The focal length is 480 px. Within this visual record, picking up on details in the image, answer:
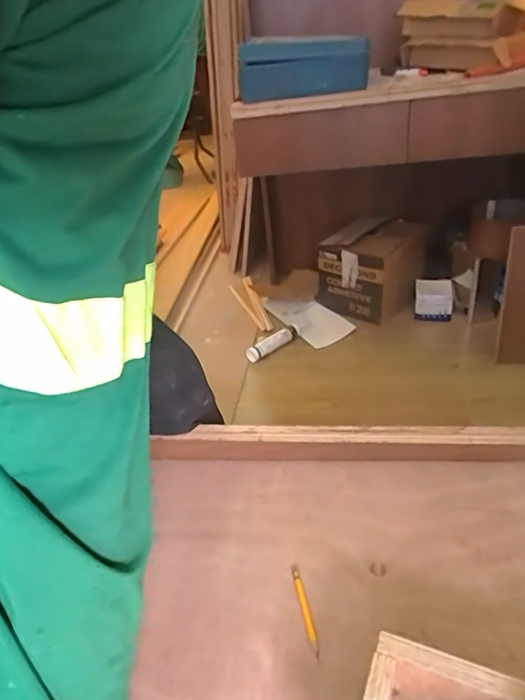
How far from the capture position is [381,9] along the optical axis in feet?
5.130

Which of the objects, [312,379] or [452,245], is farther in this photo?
[452,245]

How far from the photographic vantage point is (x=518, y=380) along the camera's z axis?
1.336m

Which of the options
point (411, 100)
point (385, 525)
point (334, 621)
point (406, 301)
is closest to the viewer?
point (334, 621)

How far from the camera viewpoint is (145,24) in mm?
184

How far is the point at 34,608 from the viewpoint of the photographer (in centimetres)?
25.0

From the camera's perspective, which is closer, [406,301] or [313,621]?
[313,621]

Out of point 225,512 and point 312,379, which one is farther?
point 312,379

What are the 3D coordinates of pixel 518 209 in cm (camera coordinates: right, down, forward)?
(72.5, -39.5, 139.3)

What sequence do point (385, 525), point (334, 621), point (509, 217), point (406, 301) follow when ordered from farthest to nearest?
point (406, 301) → point (509, 217) → point (385, 525) → point (334, 621)

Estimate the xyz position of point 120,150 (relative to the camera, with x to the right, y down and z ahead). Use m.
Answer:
(-0.060, -0.084, 0.206)

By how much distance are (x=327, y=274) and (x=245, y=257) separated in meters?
0.488

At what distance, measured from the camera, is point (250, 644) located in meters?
0.509

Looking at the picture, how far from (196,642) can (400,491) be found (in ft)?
1.066

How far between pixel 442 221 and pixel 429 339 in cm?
47.2

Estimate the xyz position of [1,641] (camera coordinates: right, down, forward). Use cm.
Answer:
(-13.8, 15.4, 24.9)

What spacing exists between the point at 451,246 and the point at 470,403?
64.5cm

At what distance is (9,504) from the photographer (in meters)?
0.245

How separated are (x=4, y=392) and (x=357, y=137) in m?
1.226

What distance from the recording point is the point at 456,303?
1678 millimetres

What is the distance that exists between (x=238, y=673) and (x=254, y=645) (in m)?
0.030

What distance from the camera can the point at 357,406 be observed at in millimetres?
1386

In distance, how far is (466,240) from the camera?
63.73 inches
